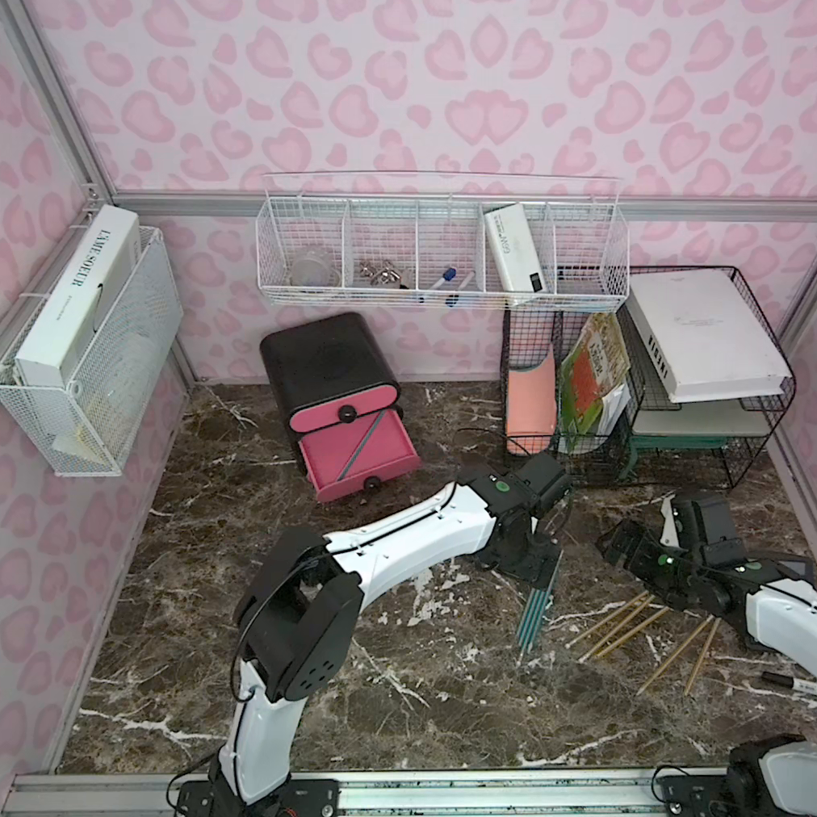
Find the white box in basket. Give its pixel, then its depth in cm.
(517, 257), 93.5 cm
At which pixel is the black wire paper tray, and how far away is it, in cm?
(742, 425), 92.3 cm
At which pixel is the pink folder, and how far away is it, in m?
(530, 395), 1.112 m
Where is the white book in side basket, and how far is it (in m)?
(70, 321), 0.694 m
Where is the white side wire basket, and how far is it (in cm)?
(90, 426), 73.8 cm
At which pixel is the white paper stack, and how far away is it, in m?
(710, 343), 0.937 m
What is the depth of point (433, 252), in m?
1.020
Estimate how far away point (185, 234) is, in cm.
103.5
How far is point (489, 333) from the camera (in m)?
1.176
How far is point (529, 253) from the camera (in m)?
0.941
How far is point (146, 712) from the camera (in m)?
0.833
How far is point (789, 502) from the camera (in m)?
1.056
